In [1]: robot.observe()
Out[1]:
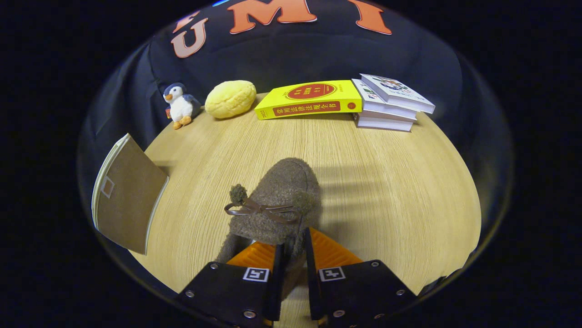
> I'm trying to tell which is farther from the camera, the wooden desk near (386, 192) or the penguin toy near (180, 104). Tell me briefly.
The penguin toy, it's more distant.
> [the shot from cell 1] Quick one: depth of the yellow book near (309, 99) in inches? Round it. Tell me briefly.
I'd say 12 inches.
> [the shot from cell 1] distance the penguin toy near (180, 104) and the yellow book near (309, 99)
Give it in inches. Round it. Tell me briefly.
The distance is about 20 inches.
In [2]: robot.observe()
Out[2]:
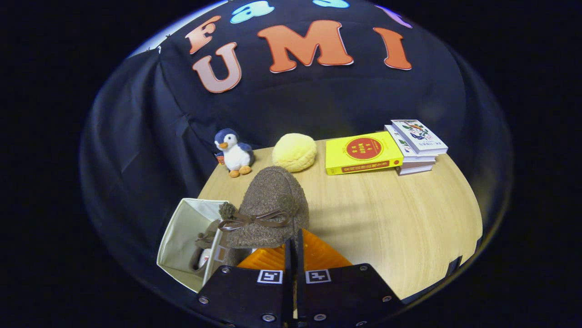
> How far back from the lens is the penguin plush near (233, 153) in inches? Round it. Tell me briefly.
Roughly 23 inches from the viewpoint.
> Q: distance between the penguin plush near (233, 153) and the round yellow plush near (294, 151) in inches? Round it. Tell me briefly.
~11 inches
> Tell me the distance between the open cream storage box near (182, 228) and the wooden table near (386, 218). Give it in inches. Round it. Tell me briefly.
The distance is about 22 inches.
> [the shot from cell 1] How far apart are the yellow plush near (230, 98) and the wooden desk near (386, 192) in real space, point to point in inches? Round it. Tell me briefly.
The distance is about 18 inches.
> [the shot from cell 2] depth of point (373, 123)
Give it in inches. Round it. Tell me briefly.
Roughly 24 inches.
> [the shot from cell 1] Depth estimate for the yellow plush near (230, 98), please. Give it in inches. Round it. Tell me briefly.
About 14 inches from the camera.
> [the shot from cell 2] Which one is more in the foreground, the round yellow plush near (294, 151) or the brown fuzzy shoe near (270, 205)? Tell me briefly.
Looks like the brown fuzzy shoe.
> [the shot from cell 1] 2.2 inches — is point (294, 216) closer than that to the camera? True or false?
false
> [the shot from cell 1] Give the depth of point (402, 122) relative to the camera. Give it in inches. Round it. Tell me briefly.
Around 11 inches.
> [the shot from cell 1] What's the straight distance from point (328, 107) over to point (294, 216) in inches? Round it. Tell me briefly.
About 11 inches apart.
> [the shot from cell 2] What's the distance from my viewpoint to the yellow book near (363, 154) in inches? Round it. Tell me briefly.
I'd estimate 18 inches.
